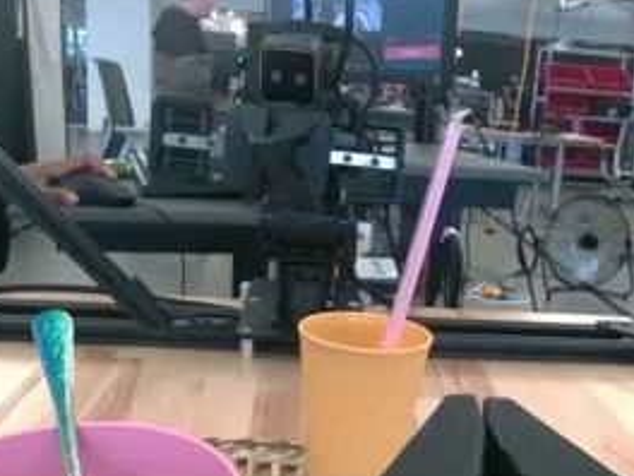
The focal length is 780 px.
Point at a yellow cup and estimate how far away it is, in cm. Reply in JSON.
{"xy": [361, 376], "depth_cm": 43.7}
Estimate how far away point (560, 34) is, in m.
5.551
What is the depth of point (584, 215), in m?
5.088
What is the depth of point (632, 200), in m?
5.718
